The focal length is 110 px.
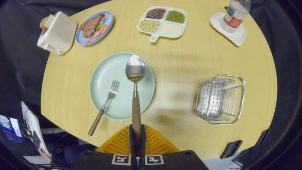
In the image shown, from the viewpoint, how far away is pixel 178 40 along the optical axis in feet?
0.986

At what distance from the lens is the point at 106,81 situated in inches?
12.31

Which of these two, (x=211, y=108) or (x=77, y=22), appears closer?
(x=211, y=108)

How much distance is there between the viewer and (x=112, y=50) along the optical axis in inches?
13.38

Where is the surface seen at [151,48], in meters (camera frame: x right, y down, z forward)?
(0.004, -0.124, 0.313)

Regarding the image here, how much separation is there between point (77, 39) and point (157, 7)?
37.5 centimetres

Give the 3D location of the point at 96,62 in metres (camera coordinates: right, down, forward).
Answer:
(-0.188, -0.090, 0.343)

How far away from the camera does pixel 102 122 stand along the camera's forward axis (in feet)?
0.981

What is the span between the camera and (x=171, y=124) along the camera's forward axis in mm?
262

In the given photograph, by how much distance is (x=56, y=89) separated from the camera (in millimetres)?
364

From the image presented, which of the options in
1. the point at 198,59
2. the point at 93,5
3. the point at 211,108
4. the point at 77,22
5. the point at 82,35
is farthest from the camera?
the point at 93,5

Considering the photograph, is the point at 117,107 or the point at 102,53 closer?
the point at 117,107

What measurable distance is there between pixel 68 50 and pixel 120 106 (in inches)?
16.36

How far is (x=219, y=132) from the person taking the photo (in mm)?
227

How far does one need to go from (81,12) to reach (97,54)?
52.3 centimetres

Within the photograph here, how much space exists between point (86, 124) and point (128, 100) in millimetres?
196

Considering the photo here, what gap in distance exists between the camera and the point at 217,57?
268 millimetres
